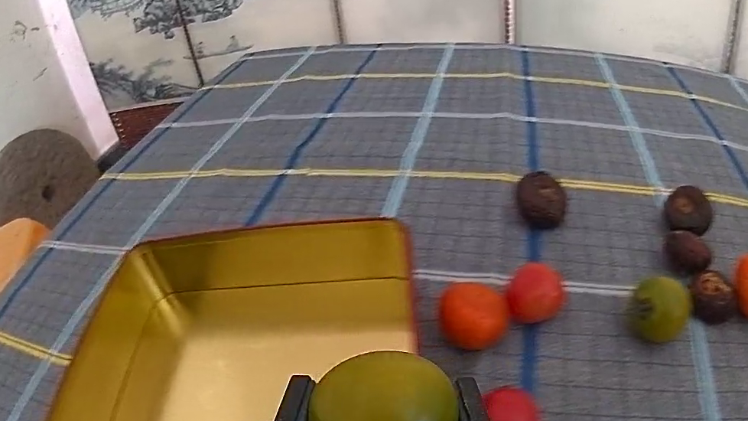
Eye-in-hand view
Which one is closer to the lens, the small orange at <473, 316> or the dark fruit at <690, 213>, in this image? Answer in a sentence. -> It looks like the small orange is nearer.
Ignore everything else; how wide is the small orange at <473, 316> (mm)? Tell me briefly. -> Best guess: 35 millimetres.
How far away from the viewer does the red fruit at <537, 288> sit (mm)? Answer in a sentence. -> I'd say 237 millimetres.
